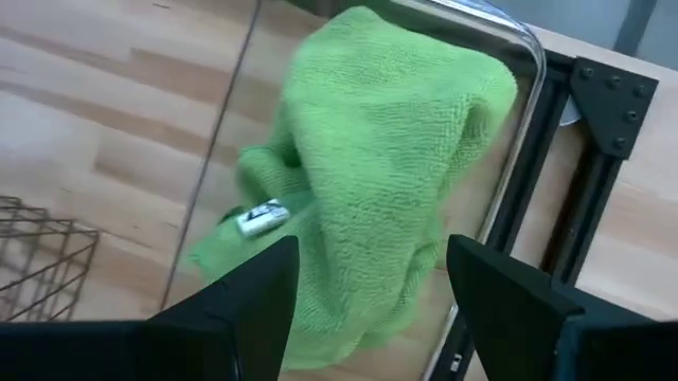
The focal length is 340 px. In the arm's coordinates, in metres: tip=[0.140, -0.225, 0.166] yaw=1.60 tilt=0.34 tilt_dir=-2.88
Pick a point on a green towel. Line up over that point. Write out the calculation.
Green towel: pixel (392, 138)
Going straight down, the gripper lands at: (377, 230)
Offset right in the picture: about 0.006 m
Offset up in the picture: about 0.042 m
Picture right, in the arm's axes = (cos(yaw), sin(yaw)) = (cos(1.60), sin(1.60)) = (-0.029, 1.000)
Picture up, in the arm's axes = (-sin(yaw), cos(yaw)) = (-1.000, -0.029)
Move = offset right * picture right + offset up * picture up = 0.006 * (-0.029, 1.000) + 0.042 * (-1.000, -0.029) = (-0.042, 0.005) m
New position = tip + move = (0.140, -0.225) + (-0.042, 0.005) = (0.098, -0.220) m
Distance to move = sqrt((-0.042)^2 + 0.005^2) = 0.042 m
Lined up to begin with (within 0.02 m)? 0.042 >= 0.02, so no
